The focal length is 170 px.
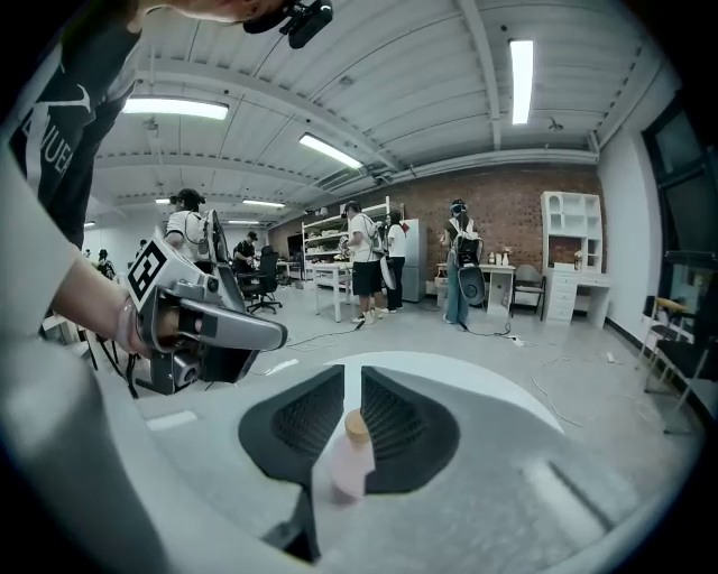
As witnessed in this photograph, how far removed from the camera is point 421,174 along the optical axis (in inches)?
116.80

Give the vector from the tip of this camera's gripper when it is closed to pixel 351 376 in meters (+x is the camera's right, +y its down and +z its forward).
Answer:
(-0.002, 0.170, 0.268)

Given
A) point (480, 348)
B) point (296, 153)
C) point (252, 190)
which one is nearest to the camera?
point (480, 348)

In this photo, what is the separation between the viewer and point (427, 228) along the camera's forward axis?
330.0 cm

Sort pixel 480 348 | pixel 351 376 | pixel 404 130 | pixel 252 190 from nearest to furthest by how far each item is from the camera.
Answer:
pixel 351 376 → pixel 480 348 → pixel 404 130 → pixel 252 190

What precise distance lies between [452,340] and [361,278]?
1.298 meters

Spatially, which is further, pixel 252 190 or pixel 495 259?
pixel 252 190

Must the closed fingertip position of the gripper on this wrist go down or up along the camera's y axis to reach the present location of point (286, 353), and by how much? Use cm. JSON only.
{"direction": "down", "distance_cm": 69.8}

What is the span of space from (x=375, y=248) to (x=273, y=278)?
2021 mm

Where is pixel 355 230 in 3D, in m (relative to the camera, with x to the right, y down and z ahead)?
(-0.006, -0.627, 1.982)

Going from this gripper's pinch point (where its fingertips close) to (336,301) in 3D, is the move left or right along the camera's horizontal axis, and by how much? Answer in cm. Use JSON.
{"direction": "left", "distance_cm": 27.7}

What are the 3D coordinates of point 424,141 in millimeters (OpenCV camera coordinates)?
(1231, -2516, 2396)

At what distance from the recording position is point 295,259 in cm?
560.2

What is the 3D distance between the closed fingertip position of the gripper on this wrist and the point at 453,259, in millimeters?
2219

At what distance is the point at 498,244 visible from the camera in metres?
2.483

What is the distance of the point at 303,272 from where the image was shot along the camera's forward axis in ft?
18.396

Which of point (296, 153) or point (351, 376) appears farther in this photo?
point (296, 153)

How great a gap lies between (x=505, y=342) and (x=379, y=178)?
3.796 m

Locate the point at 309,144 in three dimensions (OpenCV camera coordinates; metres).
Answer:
(-0.667, -1.997, 2.003)

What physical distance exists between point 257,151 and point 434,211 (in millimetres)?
3649

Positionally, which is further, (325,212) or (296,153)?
(325,212)

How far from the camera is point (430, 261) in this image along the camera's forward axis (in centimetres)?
337.7

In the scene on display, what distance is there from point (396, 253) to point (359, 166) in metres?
1.762

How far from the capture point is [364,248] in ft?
6.739

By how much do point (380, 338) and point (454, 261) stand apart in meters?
1.283

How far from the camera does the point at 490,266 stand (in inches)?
90.41

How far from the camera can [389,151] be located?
2.817 m
